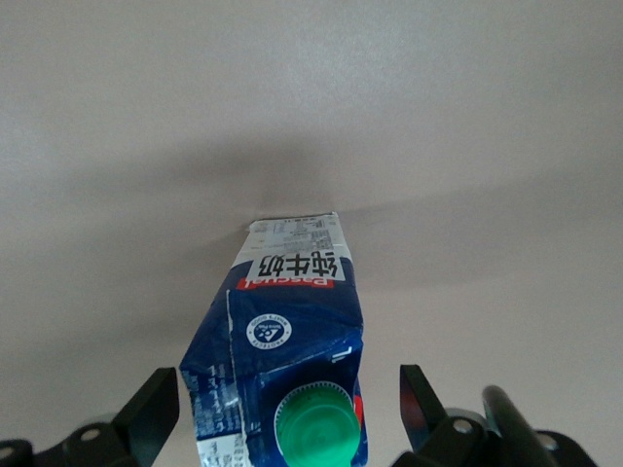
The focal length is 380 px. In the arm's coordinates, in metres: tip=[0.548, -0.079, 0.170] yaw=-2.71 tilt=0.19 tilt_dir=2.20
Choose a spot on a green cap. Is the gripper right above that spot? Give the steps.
Green cap: at (313, 430)
Spot straight below the gripper: (289, 372)
Error right in the image ≈ 0.009 m
Error up in the image ≈ 0.000 m
Image right, in the arm's axes = (cos(yaw), sin(yaw)) = (cos(-2.71), sin(-2.71)) = (-0.908, -0.418)
Image up, in the arm's axes = (-sin(yaw), cos(yaw)) = (0.418, -0.908)
Move = error right × image right + error up × image up = 0.009 × (-0.908, -0.418) + 0.000 × (0.418, -0.908) = (-0.008, -0.004) m
Goal = tip + move = (0.548, -0.079) + (-0.008, -0.004) = (0.540, -0.083) m
Distance to move = √((-0.008)² + (-0.004)²) = 0.009 m
Lined up (within 0.02 m)? 0.009 < 0.02, so yes
